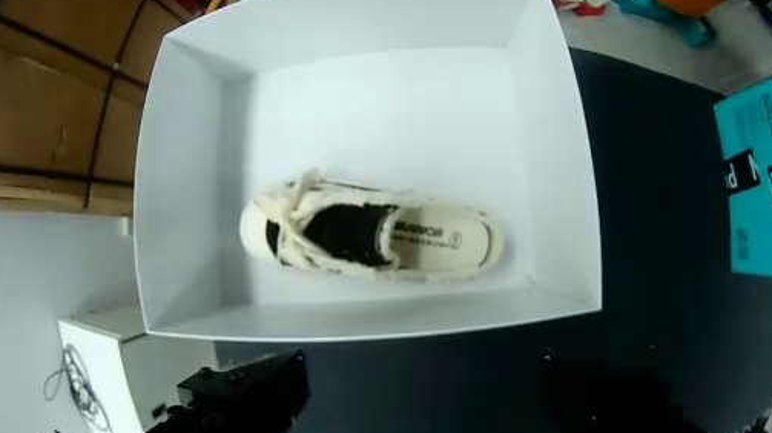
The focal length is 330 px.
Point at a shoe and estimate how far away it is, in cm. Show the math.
Position in the image: (315, 223)
Edge pixels: (362, 277), (381, 191)
Apparent size = √((381 - 362)² + (277 - 191)²) = 88 px
True size ≈ 7.1 cm
Distance from the camera = focal length × true size / apparent size = 330 × 7.1 / 88 = 26.6 cm
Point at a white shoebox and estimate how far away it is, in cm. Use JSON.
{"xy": [424, 80], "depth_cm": 34.0}
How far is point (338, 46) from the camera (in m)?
0.32
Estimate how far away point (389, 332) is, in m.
0.21
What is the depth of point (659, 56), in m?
1.11
